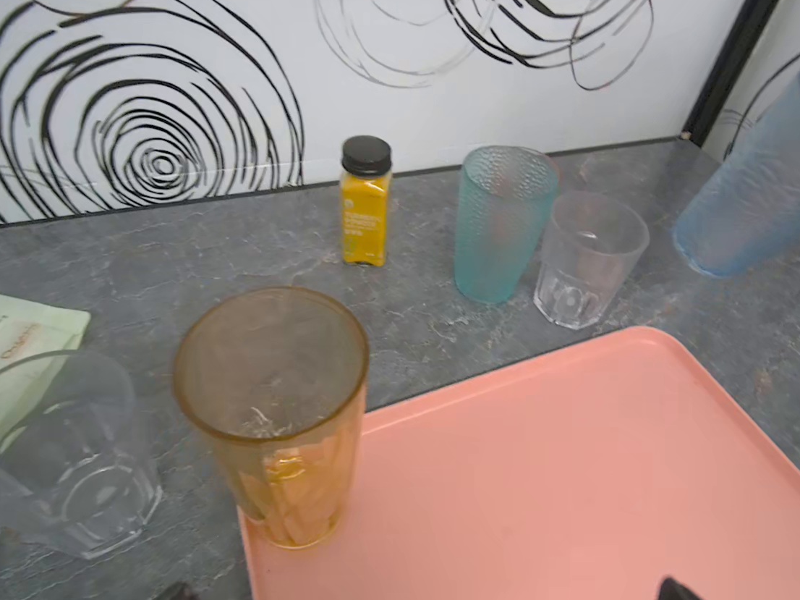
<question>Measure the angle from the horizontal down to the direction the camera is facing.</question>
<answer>44 degrees.</answer>
